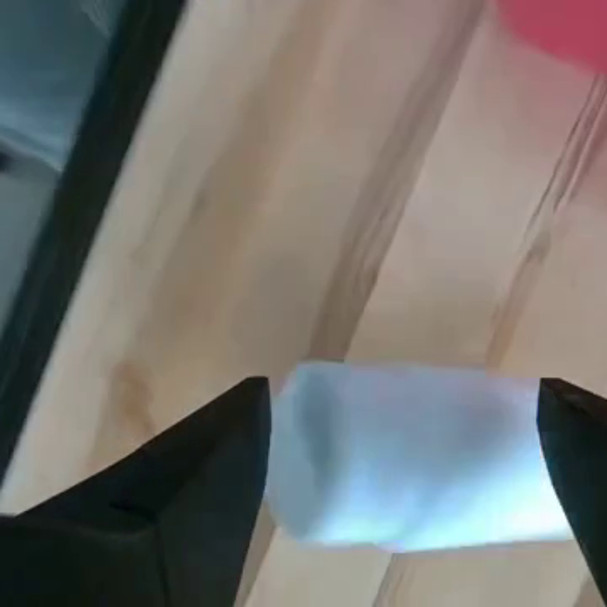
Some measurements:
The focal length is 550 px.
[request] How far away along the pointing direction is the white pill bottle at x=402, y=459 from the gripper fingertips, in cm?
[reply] The white pill bottle at x=402, y=459 is 1.0 centimeters ahead.
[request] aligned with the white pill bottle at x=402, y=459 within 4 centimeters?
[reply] yep
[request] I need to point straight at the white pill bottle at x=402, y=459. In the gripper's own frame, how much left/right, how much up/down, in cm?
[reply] You'd move 0.1 centimeters to the left and 2.3 centimeters down.
